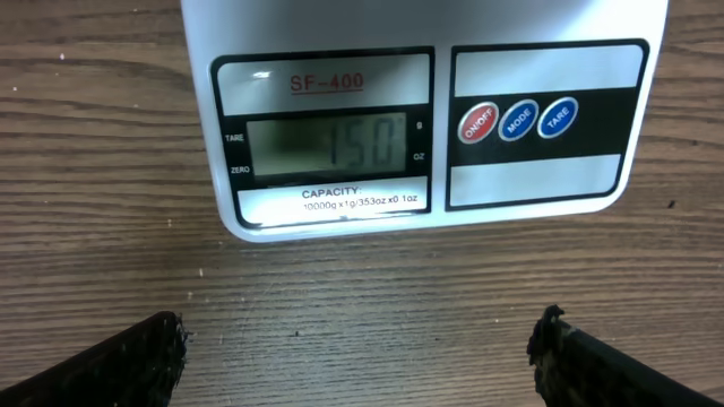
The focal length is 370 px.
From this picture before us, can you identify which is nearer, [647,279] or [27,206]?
[27,206]

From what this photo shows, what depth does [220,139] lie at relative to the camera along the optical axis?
0.385 ft

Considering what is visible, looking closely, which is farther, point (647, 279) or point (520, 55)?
point (647, 279)

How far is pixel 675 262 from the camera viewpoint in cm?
17.0

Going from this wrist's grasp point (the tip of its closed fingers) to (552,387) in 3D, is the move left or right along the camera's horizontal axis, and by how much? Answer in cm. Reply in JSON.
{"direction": "right", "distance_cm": 4.8}

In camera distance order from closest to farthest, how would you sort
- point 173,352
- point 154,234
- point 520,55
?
point 173,352 → point 520,55 → point 154,234

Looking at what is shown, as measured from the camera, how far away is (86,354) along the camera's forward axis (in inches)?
2.71

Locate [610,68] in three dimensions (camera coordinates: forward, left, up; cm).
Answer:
(12.4, -8.4, 4.6)

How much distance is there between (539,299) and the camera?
0.546 ft

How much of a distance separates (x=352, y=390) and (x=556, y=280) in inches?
4.13

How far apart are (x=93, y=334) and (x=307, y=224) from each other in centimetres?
10.1

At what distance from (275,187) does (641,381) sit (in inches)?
4.18

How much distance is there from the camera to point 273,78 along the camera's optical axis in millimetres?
113

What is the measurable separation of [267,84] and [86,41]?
6.7 centimetres

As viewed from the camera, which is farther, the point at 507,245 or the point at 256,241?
the point at 507,245

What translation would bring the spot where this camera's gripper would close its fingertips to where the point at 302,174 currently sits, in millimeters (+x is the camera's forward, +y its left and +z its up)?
(29, 20, 44)

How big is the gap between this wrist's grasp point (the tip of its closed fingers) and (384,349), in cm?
7.5

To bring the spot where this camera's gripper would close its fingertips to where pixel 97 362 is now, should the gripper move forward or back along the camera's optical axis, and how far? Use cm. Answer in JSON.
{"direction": "back", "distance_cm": 2.9}

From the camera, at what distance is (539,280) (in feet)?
0.54

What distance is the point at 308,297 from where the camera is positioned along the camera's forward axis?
0.504ft

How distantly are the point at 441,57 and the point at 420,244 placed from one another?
2.90 inches

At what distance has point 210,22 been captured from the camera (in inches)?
4.23

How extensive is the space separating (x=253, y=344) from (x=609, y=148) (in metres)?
0.16

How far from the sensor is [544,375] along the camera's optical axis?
95mm

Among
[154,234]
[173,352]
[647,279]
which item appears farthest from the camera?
[647,279]

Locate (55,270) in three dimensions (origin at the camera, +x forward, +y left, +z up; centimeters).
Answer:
(13.9, 11.8, -2.5)

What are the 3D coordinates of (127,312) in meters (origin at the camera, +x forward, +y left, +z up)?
(0.147, 0.095, -0.043)
